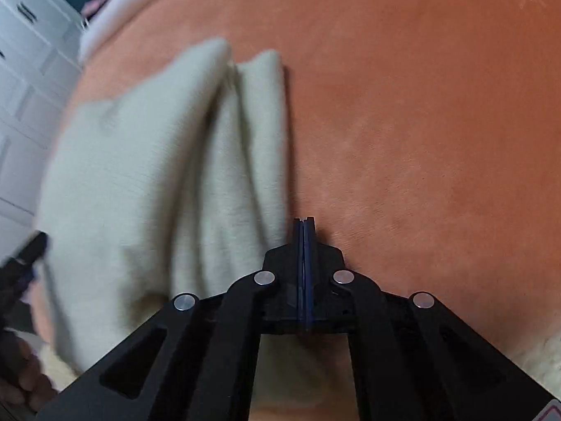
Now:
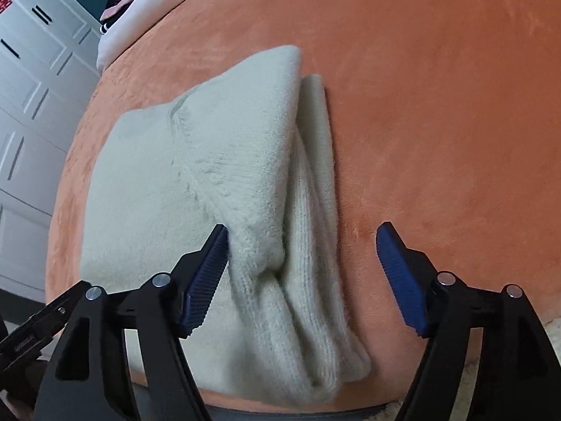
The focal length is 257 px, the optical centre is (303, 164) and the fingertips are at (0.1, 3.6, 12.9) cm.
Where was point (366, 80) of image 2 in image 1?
[333, 55]
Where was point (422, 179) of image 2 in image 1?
[394, 168]
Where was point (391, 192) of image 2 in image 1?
[355, 183]
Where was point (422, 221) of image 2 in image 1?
[393, 218]
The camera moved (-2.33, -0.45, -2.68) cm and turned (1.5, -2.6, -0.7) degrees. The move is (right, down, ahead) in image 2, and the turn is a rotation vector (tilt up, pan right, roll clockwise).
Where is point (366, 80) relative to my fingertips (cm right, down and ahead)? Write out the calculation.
Same point in image 1: (333, 55)
Lens distortion: too large to triangulate
Estimated depth: about 20.9 cm
Right of the camera: about 5.5 cm
Down from the camera: about -7.3 cm
From the fingertips = (right, down, depth) - fingertips = (5.5, -7.3, 20.9) - (0.1, 3.6, 12.9) = (5.4, -10.9, 8.0) cm
Is that point where the fingertips would close? no
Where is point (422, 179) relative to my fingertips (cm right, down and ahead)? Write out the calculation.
Same point in image 1: (394, 168)
Lens distortion: too large to triangulate
Estimated depth: about 15.5 cm
Right of the camera: about 7.8 cm
Down from the camera: about 1.0 cm
From the fingertips = (right, down, depth) - fingertips = (7.8, 1.0, 15.5) - (0.1, 3.6, 12.9) = (7.7, -2.6, 2.6) cm
Is that point where the fingertips would close? no
